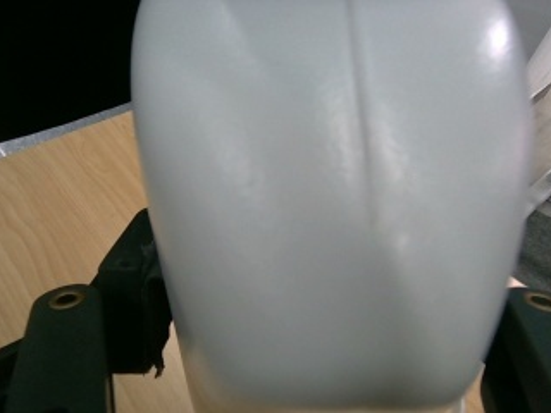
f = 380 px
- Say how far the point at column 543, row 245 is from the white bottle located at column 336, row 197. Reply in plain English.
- 146.4cm or so.
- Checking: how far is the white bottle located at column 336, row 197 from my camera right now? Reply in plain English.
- The camera is 5.4cm from the white bottle located at column 336, row 197.
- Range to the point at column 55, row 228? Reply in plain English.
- I'd say 39.5cm.
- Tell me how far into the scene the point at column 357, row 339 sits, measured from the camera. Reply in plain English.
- 5.7cm, roughly.
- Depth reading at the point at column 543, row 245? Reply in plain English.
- Approximately 125.0cm.
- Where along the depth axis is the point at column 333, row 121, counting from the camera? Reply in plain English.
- Somewhere near 5.4cm.
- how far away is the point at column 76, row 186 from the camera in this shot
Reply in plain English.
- I'd say 43.8cm.
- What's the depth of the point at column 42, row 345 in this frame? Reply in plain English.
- Estimated at 5.6cm.
